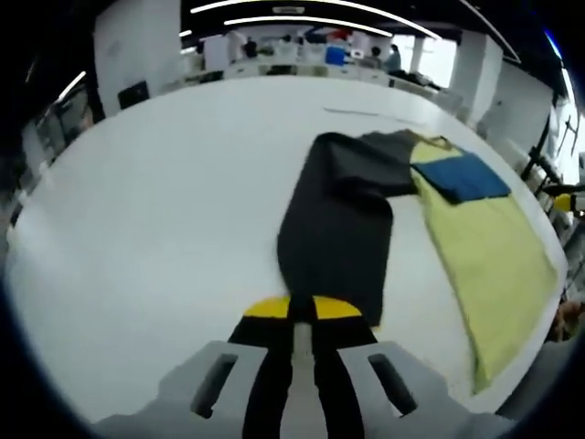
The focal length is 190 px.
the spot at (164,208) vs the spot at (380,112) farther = spot at (380,112)
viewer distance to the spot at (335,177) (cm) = 20.4
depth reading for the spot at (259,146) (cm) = 27.2
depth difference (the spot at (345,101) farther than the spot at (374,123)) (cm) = 10.8
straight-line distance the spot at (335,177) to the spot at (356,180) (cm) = 2.4
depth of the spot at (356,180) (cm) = 20.0
